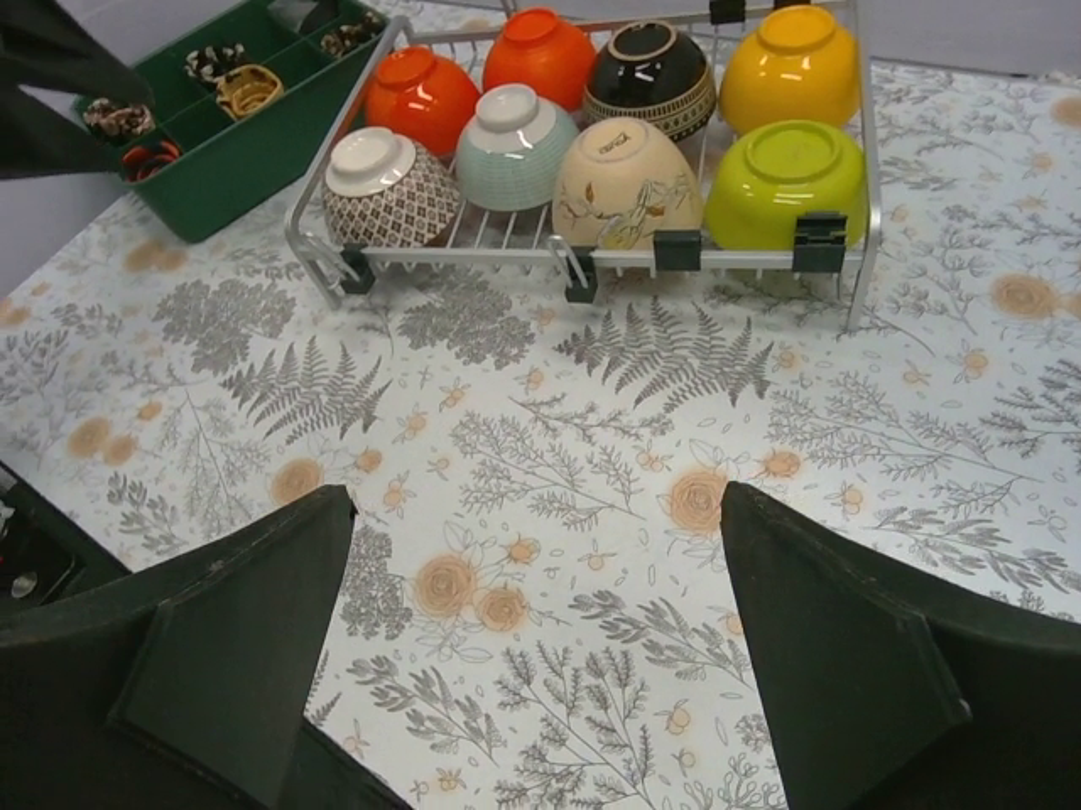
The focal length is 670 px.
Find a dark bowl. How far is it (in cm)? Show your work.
Position in the image: (651, 71)
Opposite edges: (596, 65), (715, 90)
Apparent span = sqrt((715 - 596)**2 + (90 - 65)**2) = 122 px
Physical span ~ 9.6 cm
Depth = focal length * physical span / apparent span = 670 * 9.6 / 122 = 52.7 cm
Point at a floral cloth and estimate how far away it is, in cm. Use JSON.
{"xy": [537, 650], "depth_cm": 38.9}
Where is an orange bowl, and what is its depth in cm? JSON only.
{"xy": [543, 51], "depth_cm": 55.4}
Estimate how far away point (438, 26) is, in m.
0.801
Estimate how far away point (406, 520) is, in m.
0.452
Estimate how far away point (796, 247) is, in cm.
40.8
